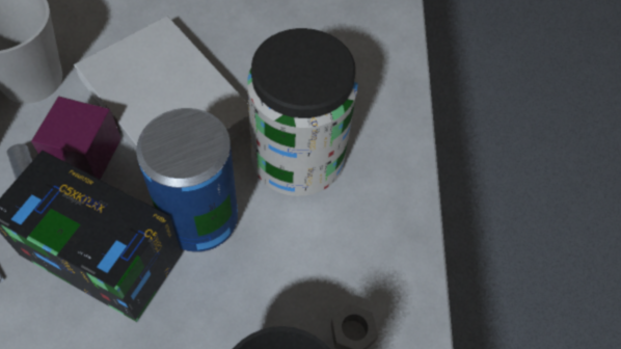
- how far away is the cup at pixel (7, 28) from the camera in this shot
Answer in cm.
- Roughly 58 cm.
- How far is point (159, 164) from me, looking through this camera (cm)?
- Roughly 43 cm.
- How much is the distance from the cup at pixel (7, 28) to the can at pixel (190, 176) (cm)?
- Roughly 30 cm.
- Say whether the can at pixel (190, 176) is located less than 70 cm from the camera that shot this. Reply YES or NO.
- YES.
